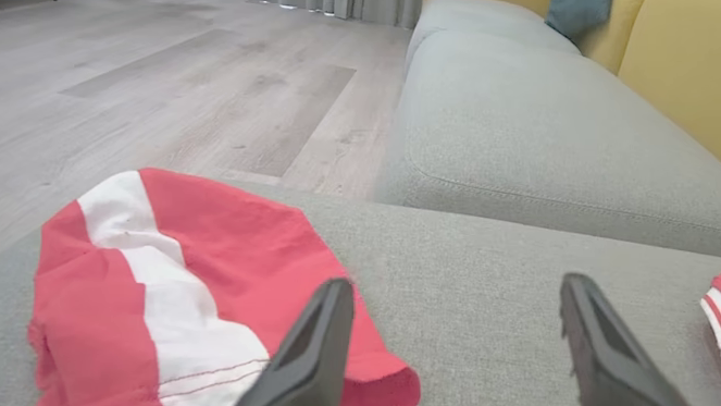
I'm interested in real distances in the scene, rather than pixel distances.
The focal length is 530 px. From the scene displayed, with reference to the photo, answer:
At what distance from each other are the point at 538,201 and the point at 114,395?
1.706ft

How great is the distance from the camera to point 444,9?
199.6 centimetres

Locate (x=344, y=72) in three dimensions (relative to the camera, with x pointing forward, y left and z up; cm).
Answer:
(236.1, 6.0, 55.1)

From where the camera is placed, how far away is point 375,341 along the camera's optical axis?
0.283m

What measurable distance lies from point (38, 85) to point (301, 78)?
33.17 inches

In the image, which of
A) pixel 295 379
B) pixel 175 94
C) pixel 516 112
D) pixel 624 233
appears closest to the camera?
pixel 295 379

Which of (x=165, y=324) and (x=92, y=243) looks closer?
(x=165, y=324)

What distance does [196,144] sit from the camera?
4.872 feet

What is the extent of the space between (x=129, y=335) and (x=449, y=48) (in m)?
1.168

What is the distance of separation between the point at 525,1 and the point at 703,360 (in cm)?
265.1

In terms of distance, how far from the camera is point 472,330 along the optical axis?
307 millimetres

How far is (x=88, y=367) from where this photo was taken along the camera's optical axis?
20.4cm

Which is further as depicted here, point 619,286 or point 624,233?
point 624,233

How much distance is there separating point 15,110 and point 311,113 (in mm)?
784

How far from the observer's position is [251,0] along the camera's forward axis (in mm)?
3683

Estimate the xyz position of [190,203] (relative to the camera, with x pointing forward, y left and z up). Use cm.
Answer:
(34.3, 10.0, -0.1)

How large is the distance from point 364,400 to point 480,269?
0.544ft

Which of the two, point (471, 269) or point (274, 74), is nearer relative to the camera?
point (471, 269)

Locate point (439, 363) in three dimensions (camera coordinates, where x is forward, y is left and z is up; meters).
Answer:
(0.281, -0.043, -0.087)

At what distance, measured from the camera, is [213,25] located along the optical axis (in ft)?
9.277

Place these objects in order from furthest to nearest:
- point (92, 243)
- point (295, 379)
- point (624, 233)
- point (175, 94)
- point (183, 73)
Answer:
point (183, 73) > point (175, 94) > point (624, 233) > point (92, 243) > point (295, 379)

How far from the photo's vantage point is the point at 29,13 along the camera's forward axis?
2.526 m

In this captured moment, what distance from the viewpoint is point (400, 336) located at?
29.8 centimetres
